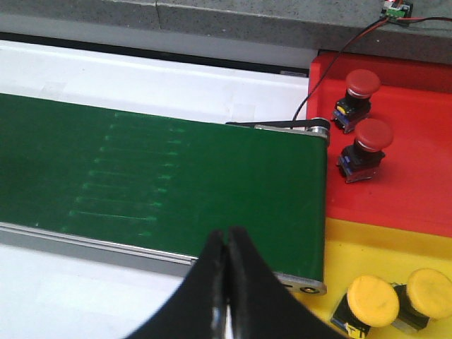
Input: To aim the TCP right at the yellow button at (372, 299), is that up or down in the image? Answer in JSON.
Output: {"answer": "down"}
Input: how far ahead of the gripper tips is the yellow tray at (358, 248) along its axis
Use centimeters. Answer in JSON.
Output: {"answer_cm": 21.5}
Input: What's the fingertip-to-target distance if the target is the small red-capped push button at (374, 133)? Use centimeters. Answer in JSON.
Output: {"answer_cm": 29.1}
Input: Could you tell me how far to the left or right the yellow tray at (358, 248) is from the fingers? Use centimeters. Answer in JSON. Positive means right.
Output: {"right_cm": 13.7}
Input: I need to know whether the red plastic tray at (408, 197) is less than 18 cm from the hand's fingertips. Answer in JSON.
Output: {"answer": false}
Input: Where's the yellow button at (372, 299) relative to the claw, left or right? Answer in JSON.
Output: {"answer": "right"}
